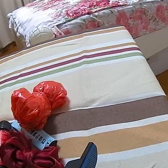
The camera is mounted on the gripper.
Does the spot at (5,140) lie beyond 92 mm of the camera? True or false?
true
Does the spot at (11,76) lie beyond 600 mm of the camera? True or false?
false
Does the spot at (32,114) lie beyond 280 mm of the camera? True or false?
false
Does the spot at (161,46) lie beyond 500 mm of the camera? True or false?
true
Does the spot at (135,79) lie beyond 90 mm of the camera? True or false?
true
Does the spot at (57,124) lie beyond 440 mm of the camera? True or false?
false
